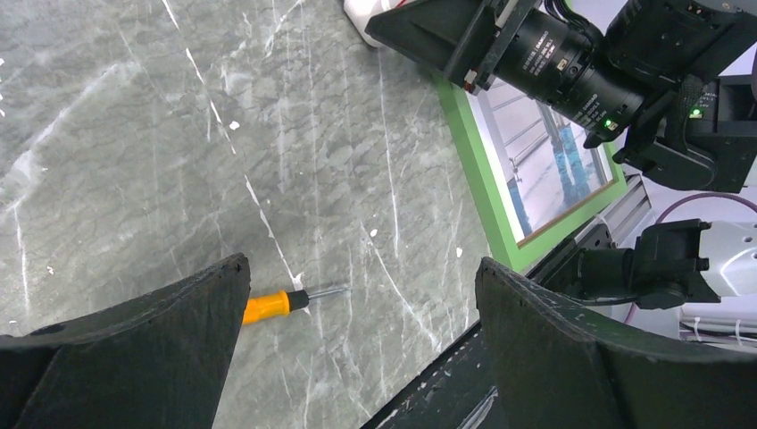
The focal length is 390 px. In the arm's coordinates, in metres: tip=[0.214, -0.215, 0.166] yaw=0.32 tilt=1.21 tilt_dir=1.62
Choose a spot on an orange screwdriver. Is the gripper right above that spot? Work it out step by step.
Orange screwdriver: at (272, 306)
Going straight down, the gripper lands at: (243, 282)
Error right in the picture ≈ 0.017 m
Error up in the picture ≈ -0.016 m
Picture right, in the arm's axes = (cos(yaw), sin(yaw)) = (cos(0.32), sin(0.32)) = (0.949, 0.315)
Picture up, in the arm's axes = (-sin(yaw), cos(yaw)) = (-0.315, 0.949)
Move = error right * picture right + error up * picture up = 0.017 * (0.949, 0.315) + (-0.016) * (-0.315, 0.949) = (0.021, -0.010) m
Target = tip + move = (0.214, -0.215) + (0.021, -0.010) = (0.235, -0.225) m
Distance to move = sqrt(0.021^2 + (-0.010)^2) = 0.023 m
Lined up (within 0.02 m)? 0.023 >= 0.02, so no
